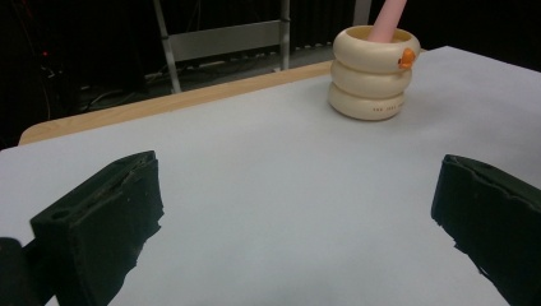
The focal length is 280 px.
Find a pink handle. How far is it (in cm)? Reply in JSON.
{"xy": [385, 23], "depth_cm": 32.4}
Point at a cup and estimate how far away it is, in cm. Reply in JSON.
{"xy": [370, 68], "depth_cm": 31.9}
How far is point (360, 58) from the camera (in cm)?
31.8
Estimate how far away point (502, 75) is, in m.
0.47
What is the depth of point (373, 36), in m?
0.34
